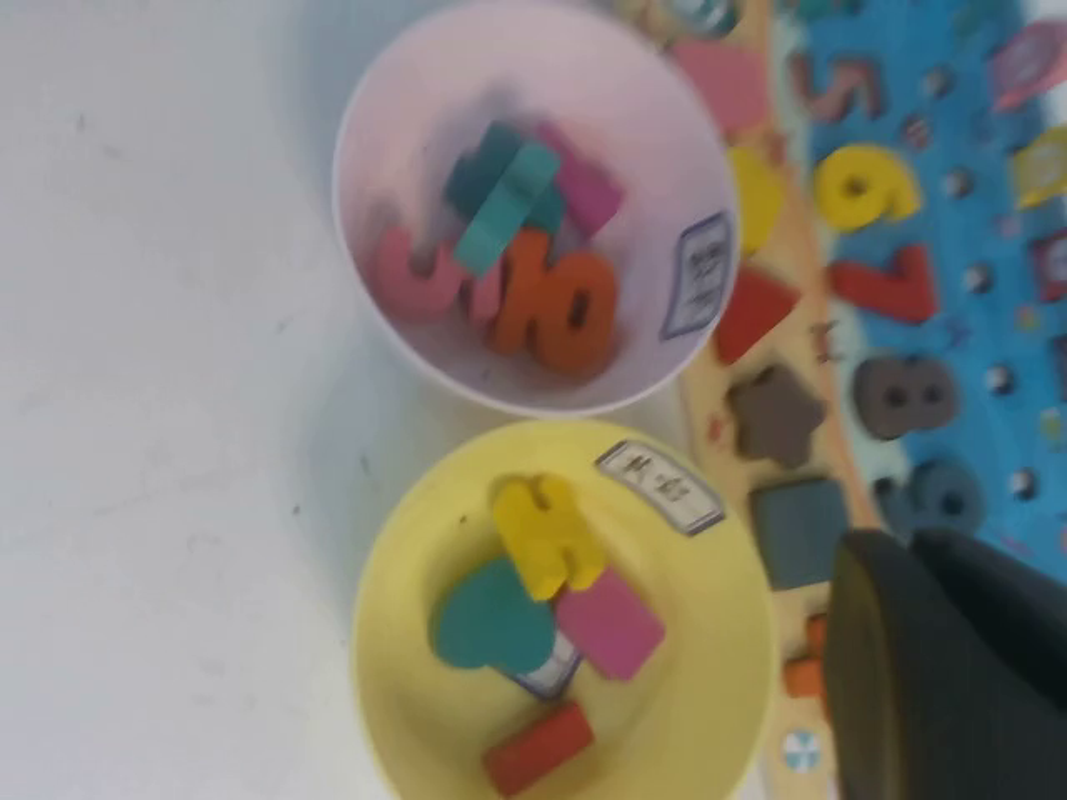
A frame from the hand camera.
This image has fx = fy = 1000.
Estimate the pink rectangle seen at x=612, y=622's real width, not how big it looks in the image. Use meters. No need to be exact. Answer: 0.03 m
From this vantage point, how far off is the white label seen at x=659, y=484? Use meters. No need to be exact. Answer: 0.30 m
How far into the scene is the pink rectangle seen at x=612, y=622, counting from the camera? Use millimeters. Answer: 309 mm
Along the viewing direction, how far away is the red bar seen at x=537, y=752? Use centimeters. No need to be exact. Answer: 29 cm
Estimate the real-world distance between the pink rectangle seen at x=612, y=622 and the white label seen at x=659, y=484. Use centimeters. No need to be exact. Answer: 5 cm
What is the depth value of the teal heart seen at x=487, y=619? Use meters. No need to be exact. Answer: 0.30 m
